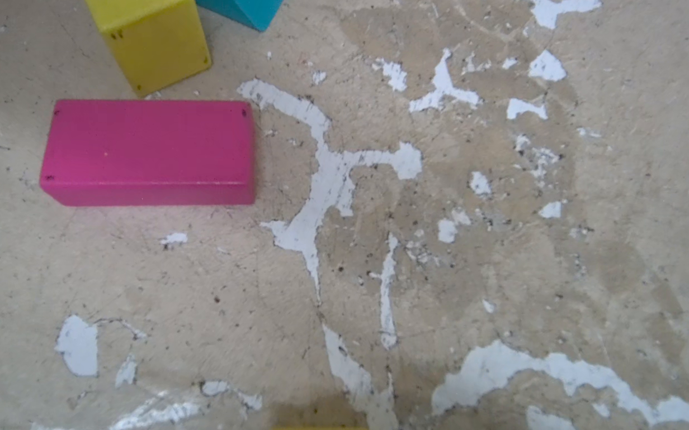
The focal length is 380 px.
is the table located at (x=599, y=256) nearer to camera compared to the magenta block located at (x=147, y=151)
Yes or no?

no

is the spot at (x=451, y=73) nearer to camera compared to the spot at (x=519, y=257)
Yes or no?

no

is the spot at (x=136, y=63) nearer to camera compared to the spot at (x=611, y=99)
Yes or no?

yes

